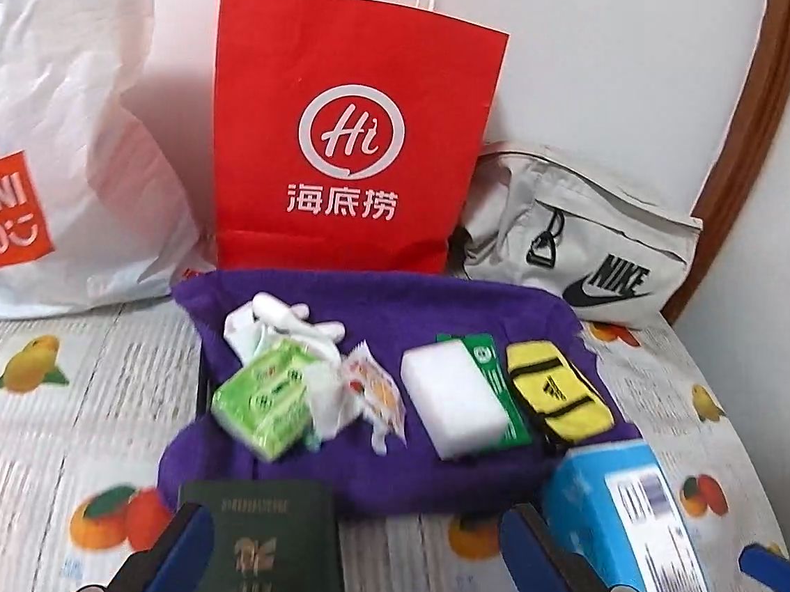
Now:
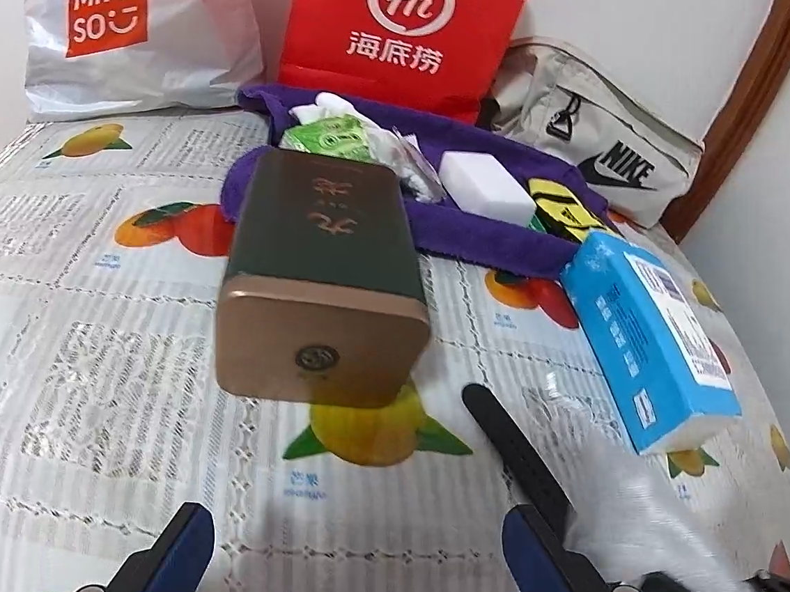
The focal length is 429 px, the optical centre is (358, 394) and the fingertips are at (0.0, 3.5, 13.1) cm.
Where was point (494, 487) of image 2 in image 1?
out of view
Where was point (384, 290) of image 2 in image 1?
out of view
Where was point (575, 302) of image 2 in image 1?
[549, 525]
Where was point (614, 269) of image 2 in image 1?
[591, 509]
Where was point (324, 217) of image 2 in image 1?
out of view
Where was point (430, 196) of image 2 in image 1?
[387, 425]
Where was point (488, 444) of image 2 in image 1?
out of view
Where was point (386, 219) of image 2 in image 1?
out of view
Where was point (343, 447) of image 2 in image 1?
out of view
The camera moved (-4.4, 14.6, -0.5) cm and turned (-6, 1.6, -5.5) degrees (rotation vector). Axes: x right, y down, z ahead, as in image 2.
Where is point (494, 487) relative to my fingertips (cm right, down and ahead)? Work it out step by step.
Match in image 1: out of view, so can't triangulate
Estimated depth ≈ 19.3 cm
Right of the camera ≈ 6.4 cm
Down from the camera ≈ 4.4 cm
From the fingertips = (right, down, depth) - fingertips = (6.4, 4.4, 19.3) - (0.0, 3.5, 13.1) = (6.4, 0.9, 6.2) cm
Between the fingers? no
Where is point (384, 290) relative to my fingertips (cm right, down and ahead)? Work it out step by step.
Match in image 1: out of view, so can't triangulate
Estimated depth ≈ 15.4 cm
Right of the camera = (x - centre x) · depth / focal length = (384 - 358) · 15.4 / 429 = 0.9 cm
Down from the camera = (y - centre y) · depth / focal length = (290 - 394) · 15.4 / 429 = -3.7 cm
From the fingertips = (right, down, depth) - fingertips = (0.9, -3.7, 15.4) - (0.0, 3.5, 13.1) = (0.9, -7.2, 2.3) cm
Between the fingers? no
